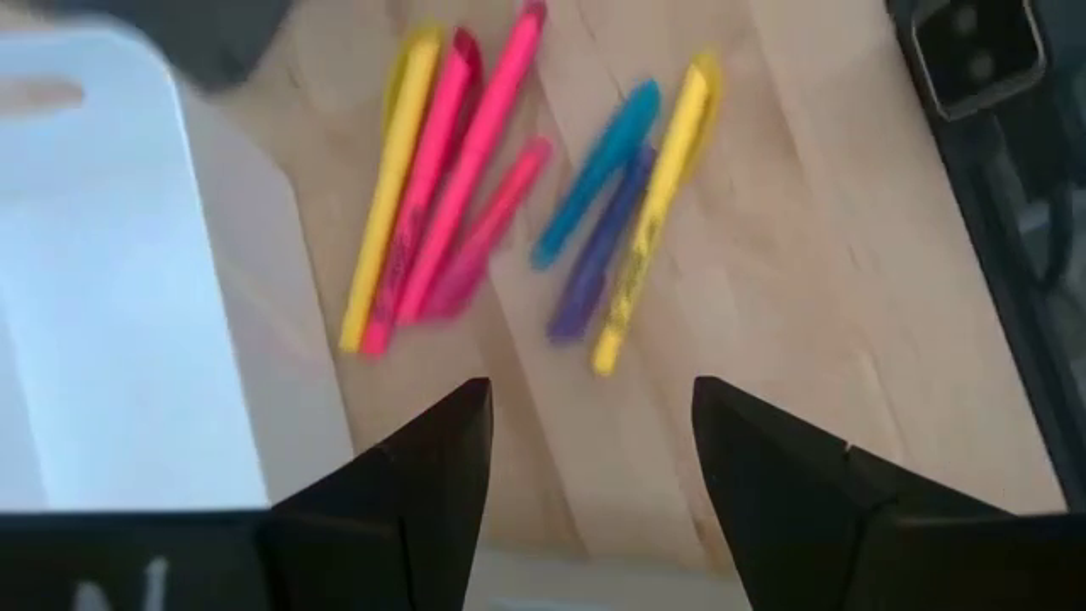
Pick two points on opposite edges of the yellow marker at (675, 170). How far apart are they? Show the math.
True size ≈ 13.7 cm
Edge pixels: (604, 376), (714, 58)
Apparent size = √((714 - 604)² + (376 - 58)²) = 336 px
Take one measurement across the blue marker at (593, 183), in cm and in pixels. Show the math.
True size ≈ 8.8 cm
Edge pixels: (540, 269), (656, 83)
Apparent size = √((656 - 540)² + (269 - 83)²) = 219 px
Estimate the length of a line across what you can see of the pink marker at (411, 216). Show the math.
True size ≈ 13.2 cm
Edge pixels: (364, 351), (474, 38)
Apparent size = √((474 - 364)² + (351 - 38)²) = 332 px
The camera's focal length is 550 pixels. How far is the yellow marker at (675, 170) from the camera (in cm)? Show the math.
Distance = focal length · true size / apparent size = 550 · 13.7 / 336 = 22.4 cm
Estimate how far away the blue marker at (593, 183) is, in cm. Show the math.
Distance = focal length · true size / apparent size = 550 · 8.8 / 219 = 22.1 cm
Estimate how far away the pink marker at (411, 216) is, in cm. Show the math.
Distance = focal length · true size / apparent size = 550 · 13.2 / 332 = 21.9 cm
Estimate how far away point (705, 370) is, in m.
0.228
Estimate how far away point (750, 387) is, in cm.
22.8
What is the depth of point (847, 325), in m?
0.229
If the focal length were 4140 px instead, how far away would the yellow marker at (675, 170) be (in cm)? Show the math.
Distance = focal length · true size / apparent size = 4140 · 13.7 / 336 = 168.8 cm
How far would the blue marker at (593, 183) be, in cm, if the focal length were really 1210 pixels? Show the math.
Distance = focal length · true size / apparent size = 1210 · 8.8 / 219 = 48.6 cm
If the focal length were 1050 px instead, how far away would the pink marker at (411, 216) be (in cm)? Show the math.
Distance = focal length · true size / apparent size = 1050 · 13.2 / 332 = 41.7 cm
